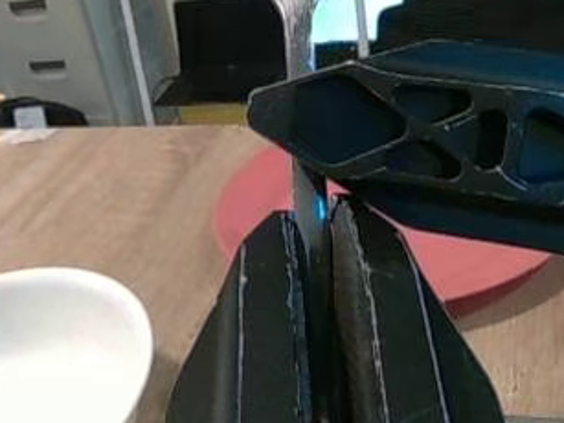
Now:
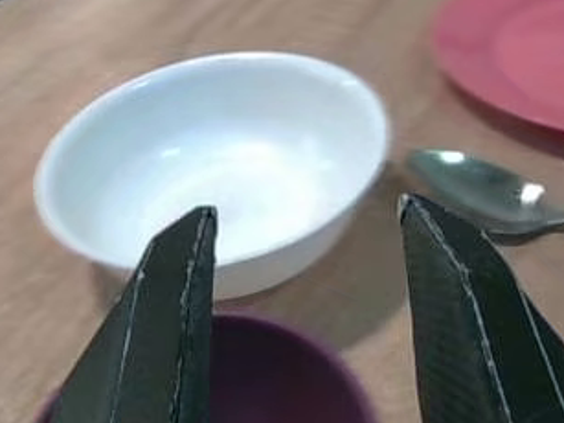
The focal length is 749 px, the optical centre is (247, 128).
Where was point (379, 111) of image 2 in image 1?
[147, 322]
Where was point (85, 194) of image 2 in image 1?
out of view
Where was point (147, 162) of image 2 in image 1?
out of view
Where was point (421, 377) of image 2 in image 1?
on the gripper
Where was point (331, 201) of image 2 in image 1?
out of view
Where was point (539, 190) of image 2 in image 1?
hidden
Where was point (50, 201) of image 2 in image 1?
out of view
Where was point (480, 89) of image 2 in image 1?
hidden
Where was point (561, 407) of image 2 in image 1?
on the gripper
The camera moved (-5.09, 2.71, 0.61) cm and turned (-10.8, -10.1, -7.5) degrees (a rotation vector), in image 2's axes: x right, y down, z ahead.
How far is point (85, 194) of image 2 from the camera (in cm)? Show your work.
Match in image 1: out of view, so can't triangulate
Depth by eye ≈ 33.9 cm
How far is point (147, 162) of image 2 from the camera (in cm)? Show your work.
Match in image 1: out of view, so can't triangulate
Depth by eye ≈ 37.0 cm
